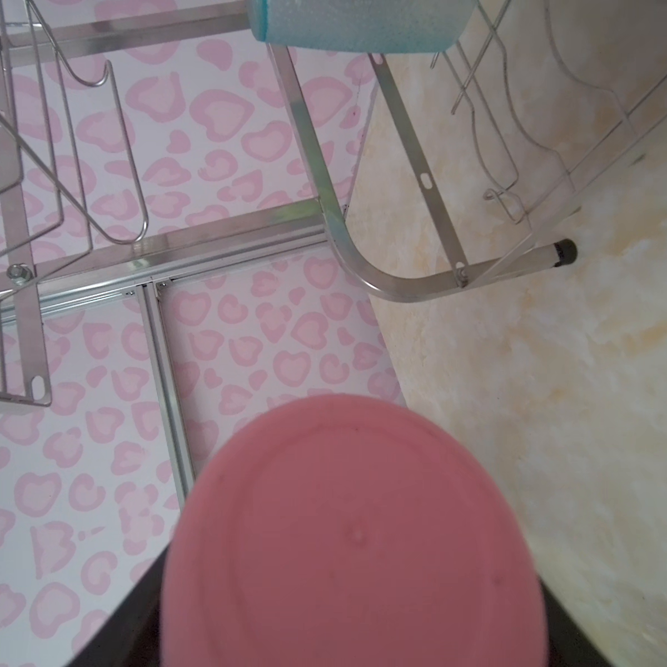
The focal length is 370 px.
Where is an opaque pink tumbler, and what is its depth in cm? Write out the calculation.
Position in the image: (350, 554)
Edge pixels: (175, 531), (519, 531)
Size in pixels = 519 - 175 = 344 px
True size ≈ 5.9 cm
Depth = focal length · true size / size in pixels = 370 · 5.9 / 344 = 6.3 cm
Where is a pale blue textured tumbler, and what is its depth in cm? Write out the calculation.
Position in the image: (364, 26)
Edge pixels: (251, 26), (465, 26)
Size in pixels = 465 - 251 = 214 px
True size ≈ 11.8 cm
Depth = focal length · true size / size in pixels = 370 · 11.8 / 214 = 20.4 cm
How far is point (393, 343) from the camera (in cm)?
61.8
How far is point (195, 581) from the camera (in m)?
0.057
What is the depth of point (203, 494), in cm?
6.6
